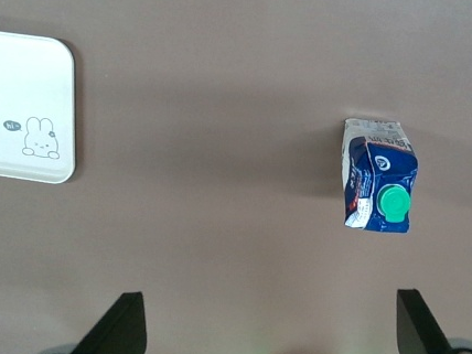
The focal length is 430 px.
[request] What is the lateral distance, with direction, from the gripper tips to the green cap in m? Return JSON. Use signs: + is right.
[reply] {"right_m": 0.105}
